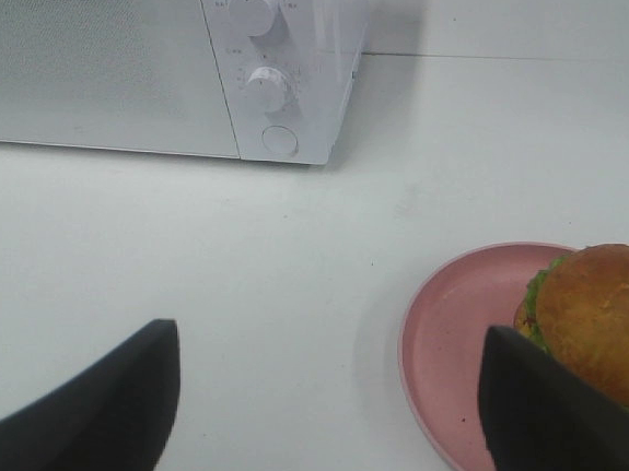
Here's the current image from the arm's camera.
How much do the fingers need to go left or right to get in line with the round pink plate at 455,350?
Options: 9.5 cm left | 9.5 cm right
9.5 cm right
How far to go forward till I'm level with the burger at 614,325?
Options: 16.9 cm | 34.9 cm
16.9 cm
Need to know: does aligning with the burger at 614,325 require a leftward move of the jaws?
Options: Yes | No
No
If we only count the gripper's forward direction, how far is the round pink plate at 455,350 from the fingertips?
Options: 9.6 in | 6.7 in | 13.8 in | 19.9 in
9.6 in
